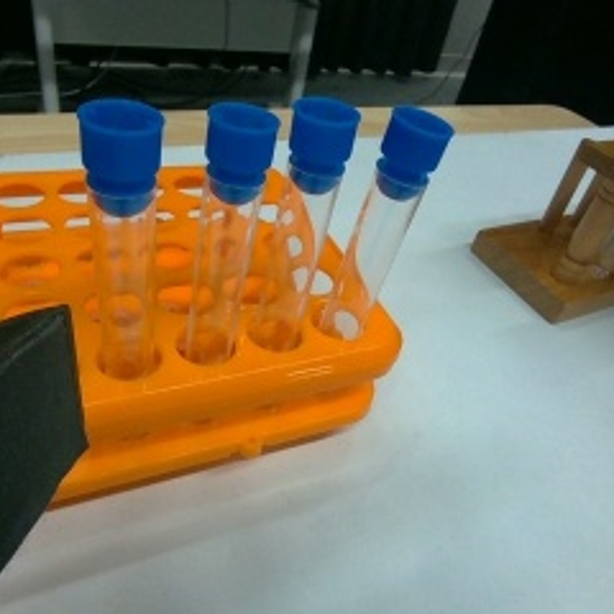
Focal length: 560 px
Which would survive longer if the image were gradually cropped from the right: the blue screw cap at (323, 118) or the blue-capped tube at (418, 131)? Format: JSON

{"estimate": "the blue screw cap"}

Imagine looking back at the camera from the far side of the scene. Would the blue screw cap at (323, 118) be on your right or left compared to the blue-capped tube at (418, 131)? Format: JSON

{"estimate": "right"}

